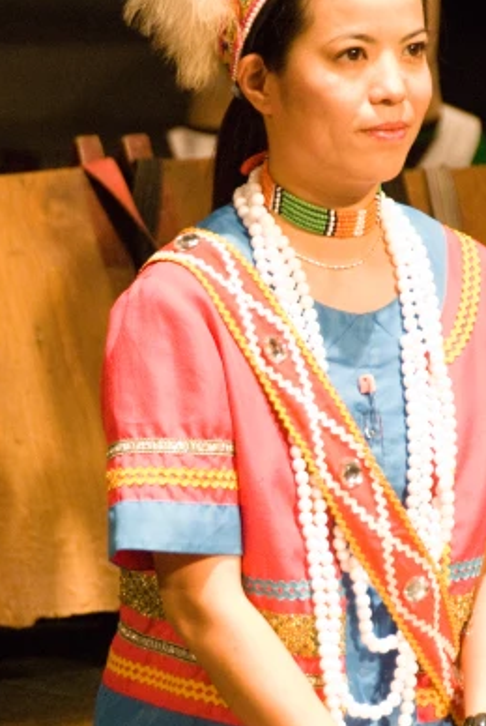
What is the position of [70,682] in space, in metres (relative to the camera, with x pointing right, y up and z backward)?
(-0.28, -0.52, -8.03)

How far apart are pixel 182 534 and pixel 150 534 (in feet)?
0.11

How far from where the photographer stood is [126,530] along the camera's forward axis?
185 inches

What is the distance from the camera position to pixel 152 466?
15.6ft

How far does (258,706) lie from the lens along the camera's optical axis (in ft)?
15.3

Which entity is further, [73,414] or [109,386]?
[73,414]

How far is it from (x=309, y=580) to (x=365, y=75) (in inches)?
19.7

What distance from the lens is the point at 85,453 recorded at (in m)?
8.19

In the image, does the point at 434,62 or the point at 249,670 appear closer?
the point at 249,670

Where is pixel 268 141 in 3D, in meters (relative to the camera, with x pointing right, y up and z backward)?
(0.03, 0.23, -5.18)

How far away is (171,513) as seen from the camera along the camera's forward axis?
472 centimetres

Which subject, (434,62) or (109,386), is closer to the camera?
(109,386)

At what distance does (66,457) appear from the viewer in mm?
8162

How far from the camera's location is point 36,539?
8057 mm

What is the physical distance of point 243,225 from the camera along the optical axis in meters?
5.10

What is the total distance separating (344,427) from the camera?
490 centimetres

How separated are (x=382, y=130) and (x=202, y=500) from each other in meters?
0.43

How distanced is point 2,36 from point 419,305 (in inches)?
346

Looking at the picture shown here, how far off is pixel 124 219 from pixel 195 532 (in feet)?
12.3

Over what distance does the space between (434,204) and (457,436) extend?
3854mm

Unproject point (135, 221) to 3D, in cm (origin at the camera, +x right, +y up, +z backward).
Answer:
(-18, 24, -838)
